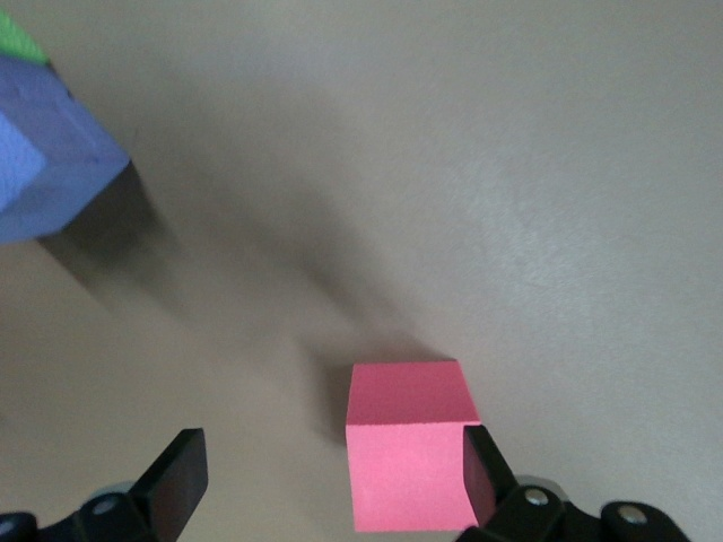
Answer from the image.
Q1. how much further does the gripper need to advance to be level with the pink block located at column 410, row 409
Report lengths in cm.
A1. 3.7 cm.

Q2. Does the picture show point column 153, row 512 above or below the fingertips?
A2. Below.

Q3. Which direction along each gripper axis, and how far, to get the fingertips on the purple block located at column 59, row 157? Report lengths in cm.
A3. Left 11.1 cm, up 10.4 cm, forward 2.3 cm.

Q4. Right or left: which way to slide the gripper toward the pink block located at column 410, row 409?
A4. Right.

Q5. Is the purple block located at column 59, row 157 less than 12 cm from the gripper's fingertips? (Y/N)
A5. N.

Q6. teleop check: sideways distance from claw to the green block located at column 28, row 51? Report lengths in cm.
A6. Left 14.8 cm.

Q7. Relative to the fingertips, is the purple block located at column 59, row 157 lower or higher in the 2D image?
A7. Higher.

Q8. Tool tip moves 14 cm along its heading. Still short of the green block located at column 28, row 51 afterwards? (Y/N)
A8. N.

